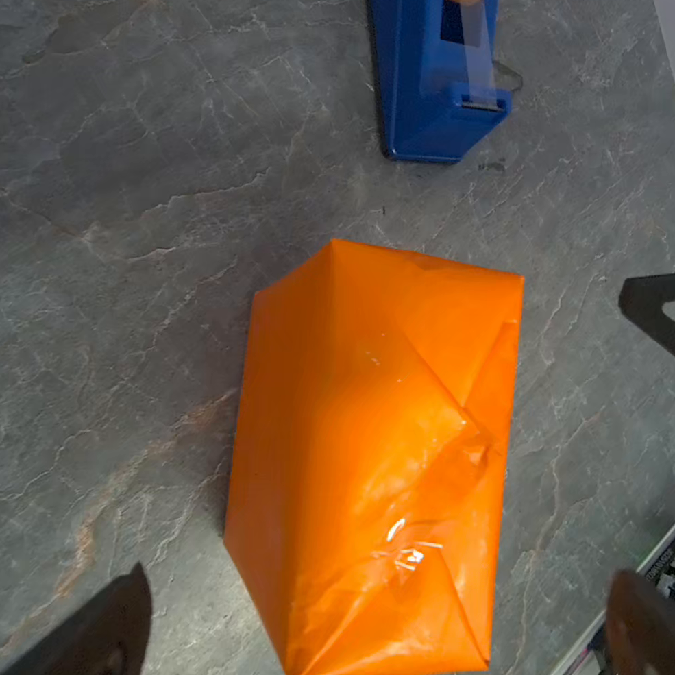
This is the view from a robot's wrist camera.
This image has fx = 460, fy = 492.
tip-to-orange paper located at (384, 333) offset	right by 7 millimetres, up by 21 millimetres and forward by 76 millimetres
